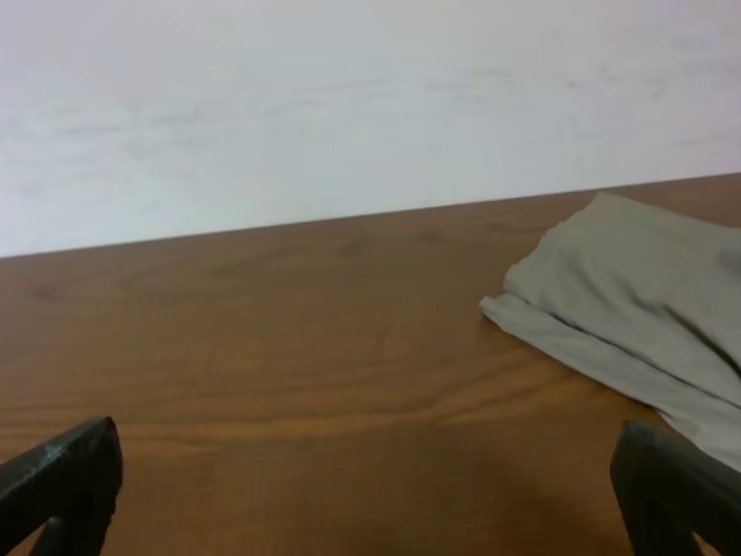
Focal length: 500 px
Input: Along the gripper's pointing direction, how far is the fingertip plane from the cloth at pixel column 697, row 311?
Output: The cloth: 0.255 m.
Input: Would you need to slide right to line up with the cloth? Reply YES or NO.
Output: YES.
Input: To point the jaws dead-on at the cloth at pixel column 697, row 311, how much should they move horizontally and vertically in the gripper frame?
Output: It's 0.245 m to the right and 0.106 m down.
